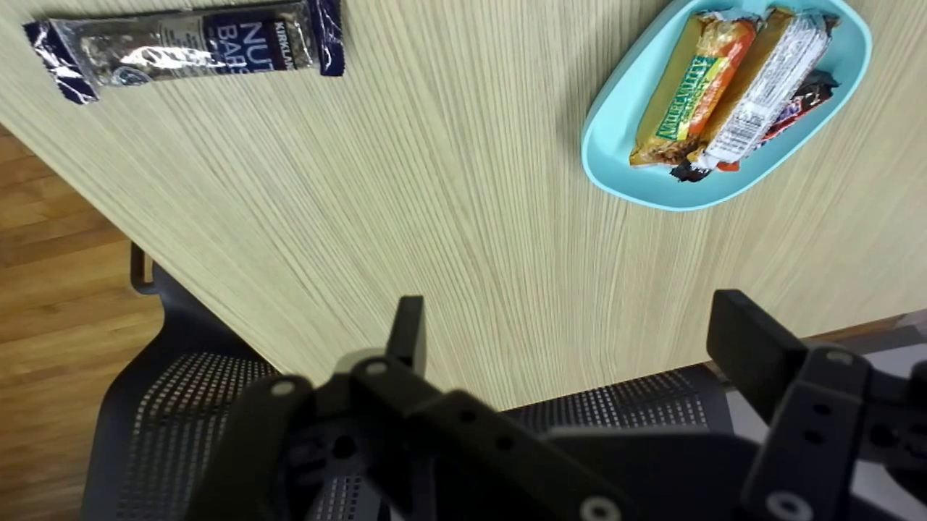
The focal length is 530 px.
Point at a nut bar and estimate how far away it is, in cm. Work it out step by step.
Location: (189, 43)
Edges: (42, 62), (343, 40)
Size in the image = sqrt((343 - 42)**2 + (62 - 40)**2) = 302 px
Actual size ~ 16.4 cm
Distance from the camera = focal length * actual size / size in the image = 530 * 16.4 / 302 = 28.8 cm
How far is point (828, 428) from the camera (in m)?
0.084
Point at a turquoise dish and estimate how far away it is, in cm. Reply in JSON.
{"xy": [615, 152], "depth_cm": 43.2}
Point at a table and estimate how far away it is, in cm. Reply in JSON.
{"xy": [463, 181], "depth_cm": 43.5}
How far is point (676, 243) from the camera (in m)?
0.554
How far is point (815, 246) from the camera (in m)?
0.607
